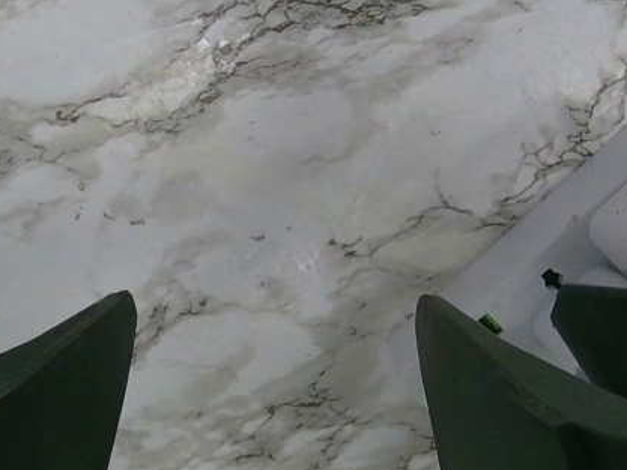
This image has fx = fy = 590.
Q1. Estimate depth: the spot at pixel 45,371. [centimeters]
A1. 9.6 centimeters

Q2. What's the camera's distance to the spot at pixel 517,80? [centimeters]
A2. 25.0 centimeters

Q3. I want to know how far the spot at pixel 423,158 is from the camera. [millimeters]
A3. 259 millimeters

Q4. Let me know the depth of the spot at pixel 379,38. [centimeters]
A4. 24.2 centimeters

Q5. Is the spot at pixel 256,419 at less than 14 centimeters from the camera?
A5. no

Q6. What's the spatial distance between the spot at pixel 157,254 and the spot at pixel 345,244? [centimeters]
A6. 8.5 centimeters

